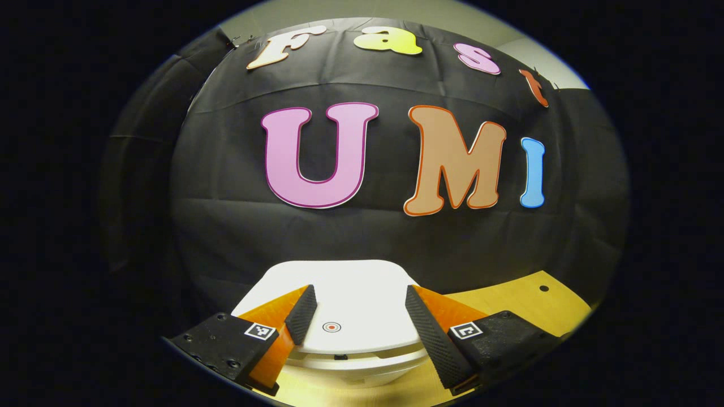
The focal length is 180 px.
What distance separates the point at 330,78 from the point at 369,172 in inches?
12.68

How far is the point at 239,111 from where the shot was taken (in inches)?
14.85

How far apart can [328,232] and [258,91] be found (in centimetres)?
53.6

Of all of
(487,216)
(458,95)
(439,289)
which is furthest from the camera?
(439,289)

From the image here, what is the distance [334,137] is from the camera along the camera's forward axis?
1.294 ft

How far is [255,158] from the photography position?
0.408 m

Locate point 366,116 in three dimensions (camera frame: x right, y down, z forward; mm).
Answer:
(10, -238, 371)

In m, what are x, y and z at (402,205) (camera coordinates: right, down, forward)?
(0.098, 0.000, 0.424)

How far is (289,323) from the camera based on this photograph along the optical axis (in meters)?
0.083

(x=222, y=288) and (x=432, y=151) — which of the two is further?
(x=222, y=288)

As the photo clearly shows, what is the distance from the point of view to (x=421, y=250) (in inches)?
18.13

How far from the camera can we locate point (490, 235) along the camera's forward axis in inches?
17.74

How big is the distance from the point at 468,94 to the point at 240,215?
773 millimetres

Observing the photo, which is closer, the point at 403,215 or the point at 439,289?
the point at 403,215

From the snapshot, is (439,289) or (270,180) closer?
(270,180)

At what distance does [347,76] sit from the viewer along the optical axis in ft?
1.181

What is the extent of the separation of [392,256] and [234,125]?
0.642 m

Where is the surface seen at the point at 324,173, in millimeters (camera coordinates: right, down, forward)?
(-89, -87, 417)

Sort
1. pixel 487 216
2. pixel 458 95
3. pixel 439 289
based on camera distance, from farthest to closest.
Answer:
pixel 439 289 → pixel 487 216 → pixel 458 95

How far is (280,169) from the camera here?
16.25 inches

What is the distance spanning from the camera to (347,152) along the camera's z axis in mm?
398

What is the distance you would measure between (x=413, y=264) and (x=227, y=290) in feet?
2.281

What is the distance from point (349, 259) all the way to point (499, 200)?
487mm
